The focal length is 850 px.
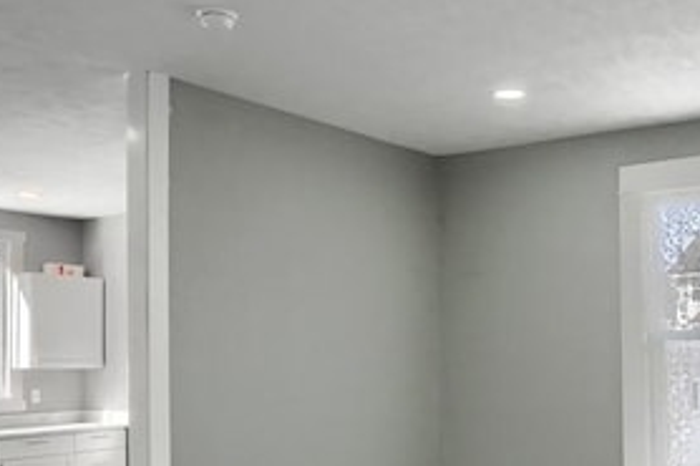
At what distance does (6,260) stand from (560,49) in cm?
530

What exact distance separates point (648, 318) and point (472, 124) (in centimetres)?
134

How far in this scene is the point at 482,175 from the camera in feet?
16.3

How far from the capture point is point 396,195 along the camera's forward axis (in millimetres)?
4865

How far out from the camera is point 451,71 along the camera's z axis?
3.56 metres

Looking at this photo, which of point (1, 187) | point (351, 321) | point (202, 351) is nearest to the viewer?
point (202, 351)

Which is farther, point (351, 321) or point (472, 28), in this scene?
point (351, 321)

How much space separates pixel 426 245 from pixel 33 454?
3.38m

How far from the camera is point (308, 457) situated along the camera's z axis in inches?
163

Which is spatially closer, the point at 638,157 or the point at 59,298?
the point at 638,157

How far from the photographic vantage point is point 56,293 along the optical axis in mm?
7094

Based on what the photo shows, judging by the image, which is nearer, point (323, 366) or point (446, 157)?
point (323, 366)

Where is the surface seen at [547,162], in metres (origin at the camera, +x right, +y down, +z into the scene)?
(1.10, -0.39, 4.69)

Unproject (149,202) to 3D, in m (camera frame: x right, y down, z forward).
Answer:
(-0.77, -0.10, 3.63)

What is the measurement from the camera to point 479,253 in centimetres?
492

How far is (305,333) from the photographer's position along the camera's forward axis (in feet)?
13.9

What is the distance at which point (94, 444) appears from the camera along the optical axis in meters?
6.81

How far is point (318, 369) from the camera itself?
427cm

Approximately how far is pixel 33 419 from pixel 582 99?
5218mm

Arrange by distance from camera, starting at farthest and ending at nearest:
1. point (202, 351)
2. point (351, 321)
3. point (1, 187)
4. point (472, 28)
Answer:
point (1, 187)
point (351, 321)
point (202, 351)
point (472, 28)

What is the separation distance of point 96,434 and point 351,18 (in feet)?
15.8

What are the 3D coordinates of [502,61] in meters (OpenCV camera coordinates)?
(0.61, -0.67, 3.41)

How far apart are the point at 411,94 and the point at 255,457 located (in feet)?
5.81
